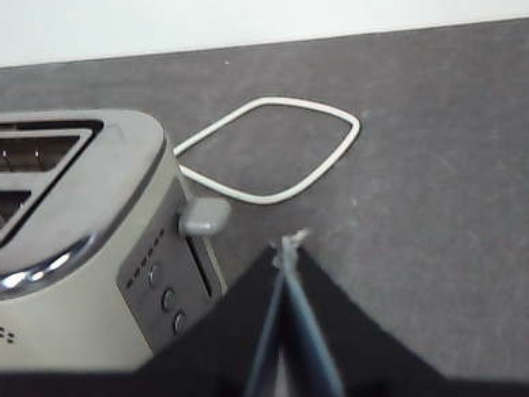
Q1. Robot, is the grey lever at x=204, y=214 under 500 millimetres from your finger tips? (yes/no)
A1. yes

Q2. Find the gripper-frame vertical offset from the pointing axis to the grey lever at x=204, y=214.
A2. down: 101 millimetres

